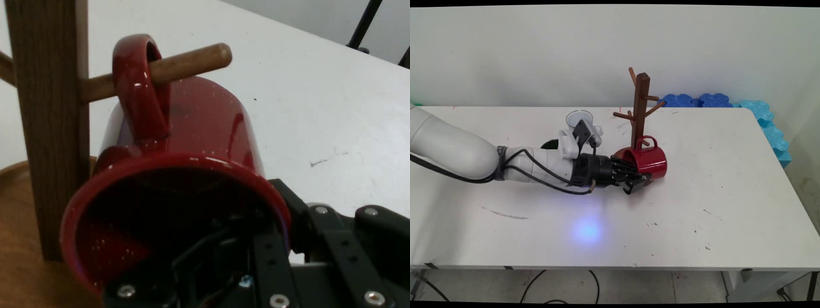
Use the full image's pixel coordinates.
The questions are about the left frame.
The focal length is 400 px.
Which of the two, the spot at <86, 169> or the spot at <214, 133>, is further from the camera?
spot at <86, 169>
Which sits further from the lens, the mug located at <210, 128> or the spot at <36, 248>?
spot at <36, 248>
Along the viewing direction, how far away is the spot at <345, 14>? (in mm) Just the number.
864
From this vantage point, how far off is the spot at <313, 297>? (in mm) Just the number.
103
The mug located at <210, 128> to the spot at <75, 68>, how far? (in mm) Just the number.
55
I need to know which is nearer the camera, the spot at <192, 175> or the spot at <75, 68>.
spot at <75, 68>
